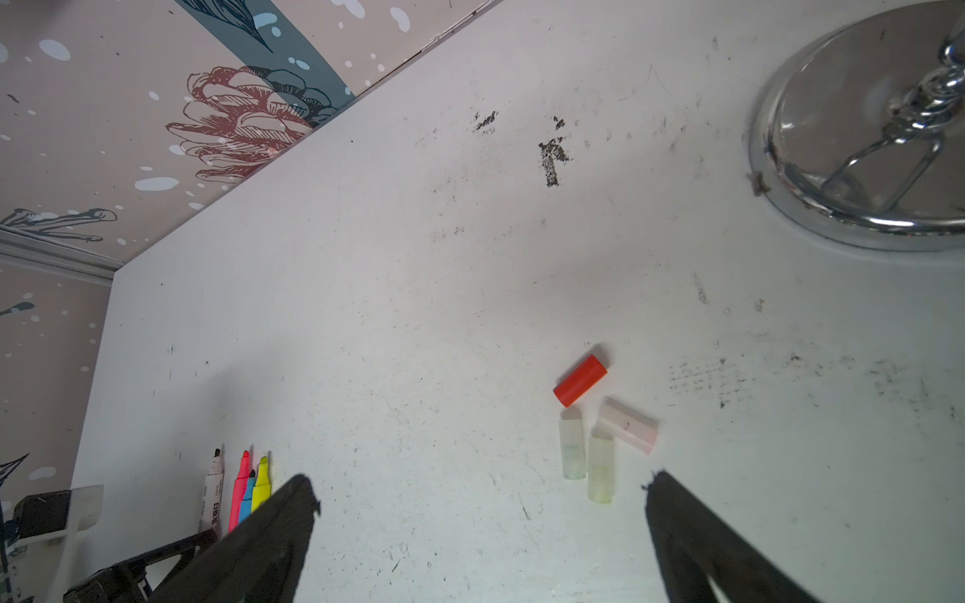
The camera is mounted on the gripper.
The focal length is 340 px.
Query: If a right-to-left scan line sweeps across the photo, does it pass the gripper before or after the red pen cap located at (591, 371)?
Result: after
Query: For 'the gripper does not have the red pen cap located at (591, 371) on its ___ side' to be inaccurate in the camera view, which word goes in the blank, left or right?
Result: right
